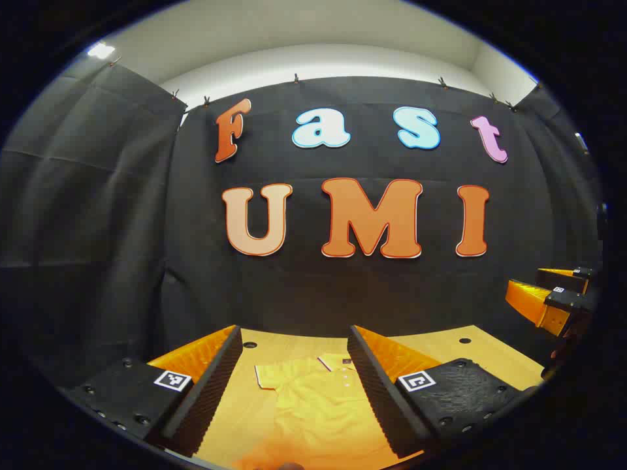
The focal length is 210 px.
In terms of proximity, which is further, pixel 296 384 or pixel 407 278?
pixel 407 278

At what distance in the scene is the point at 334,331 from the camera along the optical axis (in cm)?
79.8

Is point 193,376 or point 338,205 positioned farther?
point 338,205

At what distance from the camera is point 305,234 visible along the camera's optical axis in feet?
2.720

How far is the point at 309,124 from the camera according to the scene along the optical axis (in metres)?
0.872

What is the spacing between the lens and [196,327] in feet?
2.536

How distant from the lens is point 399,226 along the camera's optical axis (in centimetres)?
76.7

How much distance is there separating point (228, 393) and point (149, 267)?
2.171ft

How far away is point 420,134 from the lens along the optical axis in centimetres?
77.5

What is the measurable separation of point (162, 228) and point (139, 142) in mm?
546

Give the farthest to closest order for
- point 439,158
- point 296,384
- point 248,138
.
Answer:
point 248,138 > point 439,158 > point 296,384

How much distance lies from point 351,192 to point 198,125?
3.398 feet

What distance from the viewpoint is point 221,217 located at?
936 mm

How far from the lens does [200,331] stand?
777mm

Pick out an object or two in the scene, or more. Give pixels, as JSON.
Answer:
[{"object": "yellow shirt", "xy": [320, 411]}, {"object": "wooden table", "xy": [484, 356]}, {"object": "black cloth wall", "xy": [91, 215]}]

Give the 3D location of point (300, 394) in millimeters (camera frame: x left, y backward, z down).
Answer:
(20, -385, 463)

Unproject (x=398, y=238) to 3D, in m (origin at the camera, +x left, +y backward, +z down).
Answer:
(-0.330, -0.767, 0.014)

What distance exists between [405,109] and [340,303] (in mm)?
1078
